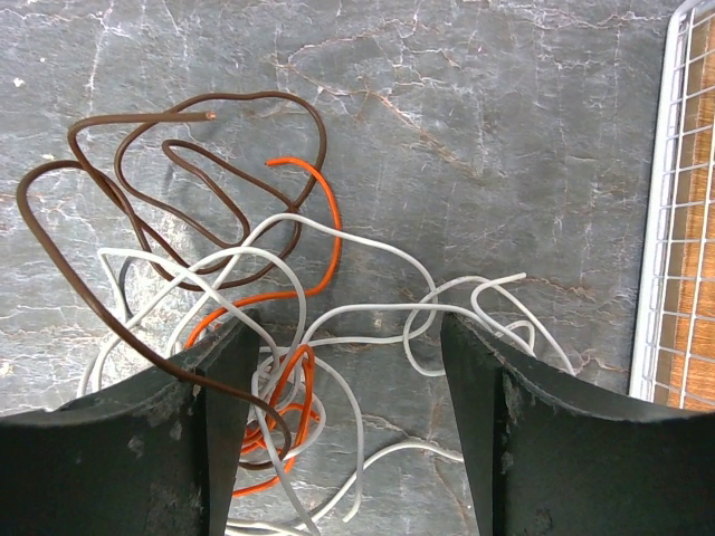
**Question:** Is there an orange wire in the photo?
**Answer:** Yes, there is an orange wire in the photo.

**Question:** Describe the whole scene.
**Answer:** A loose tangle of brown, orange and pale grey or white wires lies on a grey marbled surface. Two black gripper fingers reach in from the bottom of the view. Part of a white wire-mesh basket or rack with a wood-like surface showing through it is at the right edge.

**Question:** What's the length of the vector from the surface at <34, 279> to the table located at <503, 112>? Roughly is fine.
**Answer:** 17 cm.

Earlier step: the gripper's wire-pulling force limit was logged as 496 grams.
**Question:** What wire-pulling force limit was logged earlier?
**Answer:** 496 grams

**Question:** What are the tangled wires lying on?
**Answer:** The wires are lying on a grey, marbled surface with pale vein-like lines.

